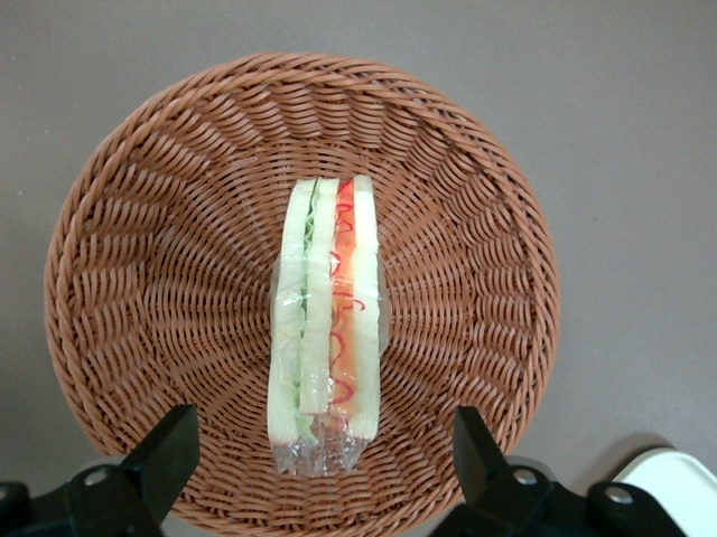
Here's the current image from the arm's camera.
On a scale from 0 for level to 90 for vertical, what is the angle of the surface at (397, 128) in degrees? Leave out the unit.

65

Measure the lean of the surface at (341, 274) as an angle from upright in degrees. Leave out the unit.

50

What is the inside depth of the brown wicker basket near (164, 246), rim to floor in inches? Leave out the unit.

2.0

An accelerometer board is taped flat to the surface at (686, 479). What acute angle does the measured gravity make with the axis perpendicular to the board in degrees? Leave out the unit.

2

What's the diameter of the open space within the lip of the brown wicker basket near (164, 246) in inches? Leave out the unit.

10.6

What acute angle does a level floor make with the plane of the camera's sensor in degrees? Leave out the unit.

9

